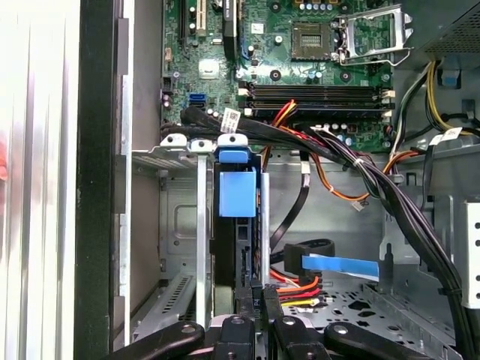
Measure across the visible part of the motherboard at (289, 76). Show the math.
Actual size ≈ 24.2 cm
Endpoints: (163, 76), (391, 76)
Size in pixels = 391 − 163 = 228 px
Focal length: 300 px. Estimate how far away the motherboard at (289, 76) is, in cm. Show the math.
Depth = focal length × actual size / size in pixels = 300 × 24.2 / 228 = 31.8 cm
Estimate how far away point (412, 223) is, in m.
0.208
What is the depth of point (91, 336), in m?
0.153
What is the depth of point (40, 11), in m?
0.333
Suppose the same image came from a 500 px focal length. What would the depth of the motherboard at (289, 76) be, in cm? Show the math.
Depth = focal length × actual size / size in pixels = 500 × 24.2 / 228 = 53.1 cm
